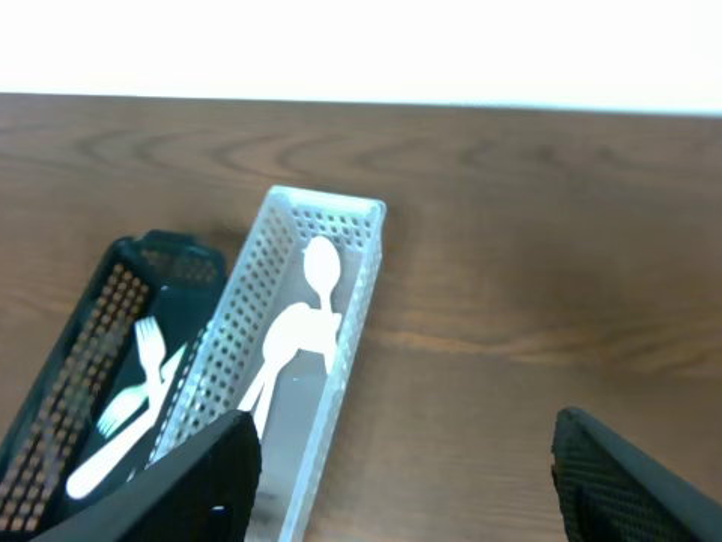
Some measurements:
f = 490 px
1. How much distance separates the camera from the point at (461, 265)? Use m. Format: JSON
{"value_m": 0.537}
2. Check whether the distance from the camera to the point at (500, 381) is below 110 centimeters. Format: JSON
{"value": true}
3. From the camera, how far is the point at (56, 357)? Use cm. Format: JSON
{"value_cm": 44.8}
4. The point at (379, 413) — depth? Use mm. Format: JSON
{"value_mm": 475}
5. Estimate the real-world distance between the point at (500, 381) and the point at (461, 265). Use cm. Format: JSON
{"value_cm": 13.5}
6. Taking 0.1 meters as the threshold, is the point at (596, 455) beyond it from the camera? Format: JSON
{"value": false}
